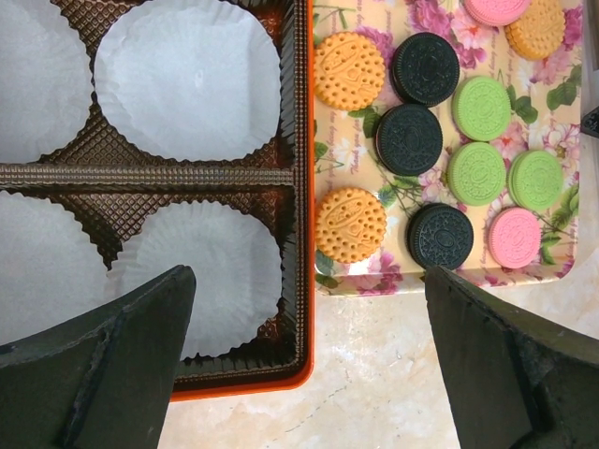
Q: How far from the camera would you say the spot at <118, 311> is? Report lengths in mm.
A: 99 mm
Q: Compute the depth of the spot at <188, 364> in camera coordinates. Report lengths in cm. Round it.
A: 22 cm
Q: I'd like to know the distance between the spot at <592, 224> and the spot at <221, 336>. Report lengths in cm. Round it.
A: 30 cm
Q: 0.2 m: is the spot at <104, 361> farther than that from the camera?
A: no
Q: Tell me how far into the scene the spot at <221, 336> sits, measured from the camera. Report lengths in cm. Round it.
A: 23 cm
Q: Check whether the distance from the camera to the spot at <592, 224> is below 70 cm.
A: yes
